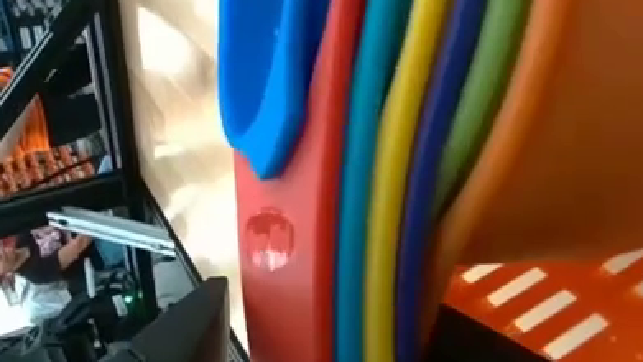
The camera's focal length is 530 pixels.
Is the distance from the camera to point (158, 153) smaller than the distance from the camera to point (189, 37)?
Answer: Nope.
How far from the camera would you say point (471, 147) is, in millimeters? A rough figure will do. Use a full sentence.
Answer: Judging by eye, point (471, 147) is 65 mm from the camera.
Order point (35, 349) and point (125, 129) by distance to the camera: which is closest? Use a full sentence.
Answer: Comparing how far point (35, 349) and point (125, 129) are from the camera, the nearer is point (125, 129).
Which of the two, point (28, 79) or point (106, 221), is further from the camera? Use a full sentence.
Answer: As for point (28, 79) and point (106, 221), the farther away is point (106, 221).
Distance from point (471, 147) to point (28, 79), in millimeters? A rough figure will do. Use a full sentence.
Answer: The Euclidean distance from point (28, 79) to point (471, 147) measures 508 mm.
